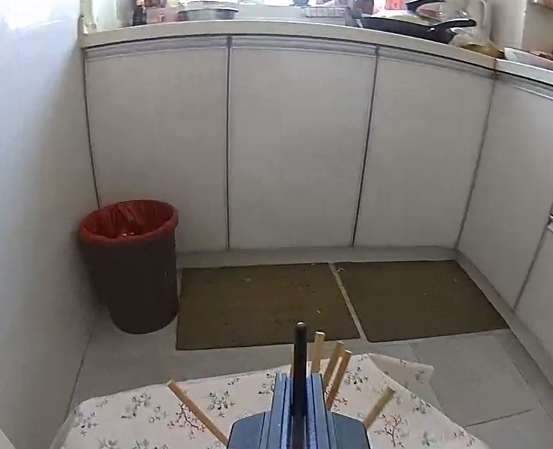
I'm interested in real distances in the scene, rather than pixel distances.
Q: If I drew a straight line from pixel [453, 286] to pixel [405, 393], how long would it be? Tell me briefly.
A: About 83.3 centimeters.
Q: If I drew a straight line from pixel [211, 220] to pixel [239, 57], how long would it be? Tell me briefly.
A: About 48.8 centimeters.
Q: If I drew a straight line from pixel [283, 295] to pixel [402, 353], how long would it be? Tell me briefly.
A: About 39.0 centimeters.
Q: I'd like the distance from the camera to pixel [288, 222]. Tell me briefly.
A: The depth is 121.5 centimeters.
Q: Let me know the depth of pixel [283, 295]. Tell me briefly.
A: Looks like 116.0 centimeters.
Q: Are the camera and pixel [402, 353] separated by more than 40 centimeters? (Y/N)
A: Y
Q: For pixel [405, 393] and pixel [453, 286], which is farther from the camera? Tell me briefly.
A: The more distant is pixel [453, 286].
